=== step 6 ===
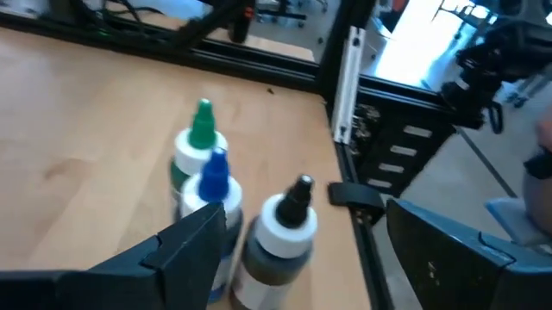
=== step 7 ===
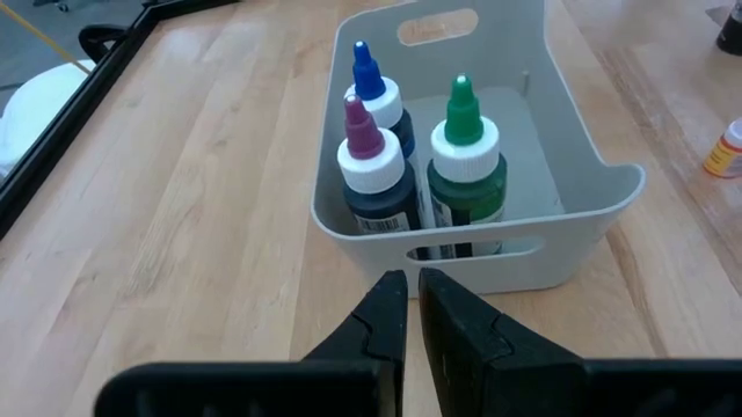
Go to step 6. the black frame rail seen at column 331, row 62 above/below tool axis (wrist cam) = up: 5cm
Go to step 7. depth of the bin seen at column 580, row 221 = 15cm
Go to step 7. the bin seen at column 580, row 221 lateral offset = right: 7cm
